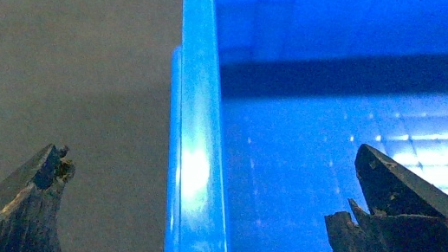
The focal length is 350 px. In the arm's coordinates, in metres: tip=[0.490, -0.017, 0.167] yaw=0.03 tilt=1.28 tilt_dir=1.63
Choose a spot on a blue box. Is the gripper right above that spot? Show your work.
Blue box: at (312, 54)
Where the gripper would land: (212, 194)
Error right in the image ~ 0.106 m
Error up in the image ~ 0.194 m
Image right, in the arm's axes = (cos(yaw), sin(yaw)) = (cos(0.03), sin(0.03)) = (1.000, 0.030)
Image up, in the arm's axes = (-sin(yaw), cos(yaw)) = (-0.030, 1.000)
Move = error right * image right + error up * image up = 0.106 * (1.000, 0.030) + 0.194 * (-0.030, 1.000) = (0.100, 0.197) m
New position = tip + move = (0.490, -0.017) + (0.100, 0.197) = (0.590, 0.180) m
Length of the move = sqrt(0.100**2 + 0.197**2) = 0.221 m
Lined up (within 0.02 m)? 0.221 >= 0.02, so no
